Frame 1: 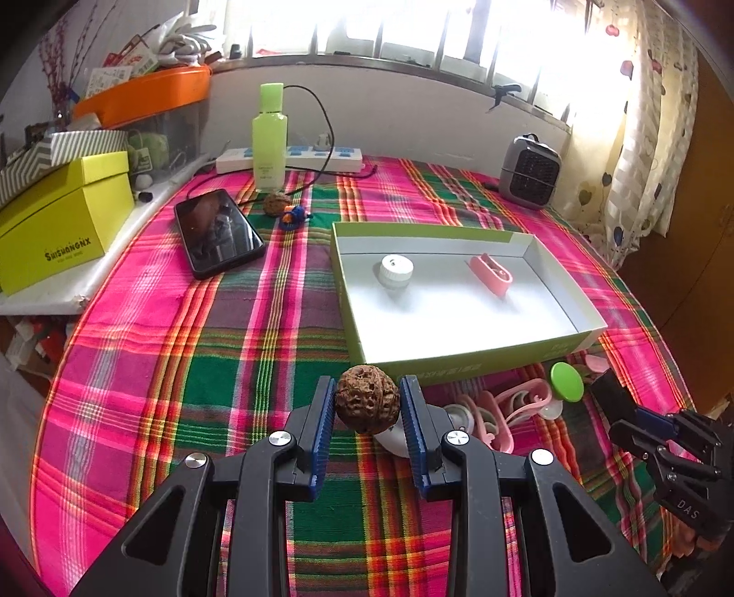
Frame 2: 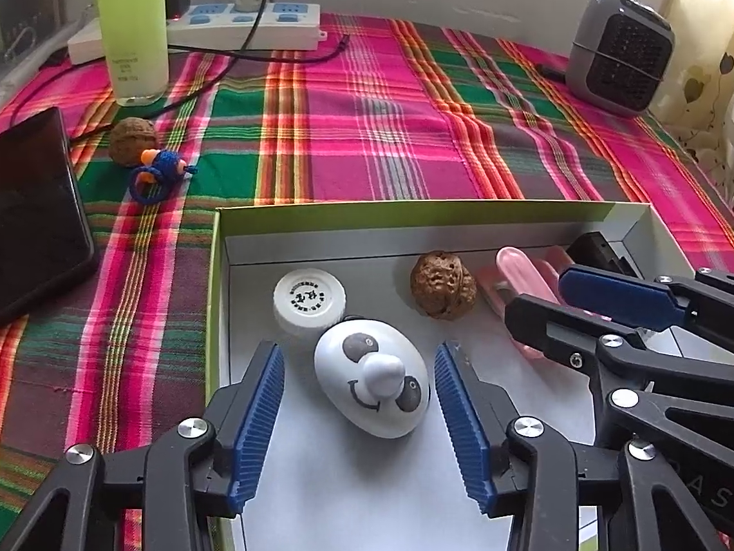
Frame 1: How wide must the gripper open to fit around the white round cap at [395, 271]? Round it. Approx. 3 cm
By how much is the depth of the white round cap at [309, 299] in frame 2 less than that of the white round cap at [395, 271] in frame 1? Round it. 8 cm
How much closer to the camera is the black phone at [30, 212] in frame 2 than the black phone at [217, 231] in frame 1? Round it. 10 cm
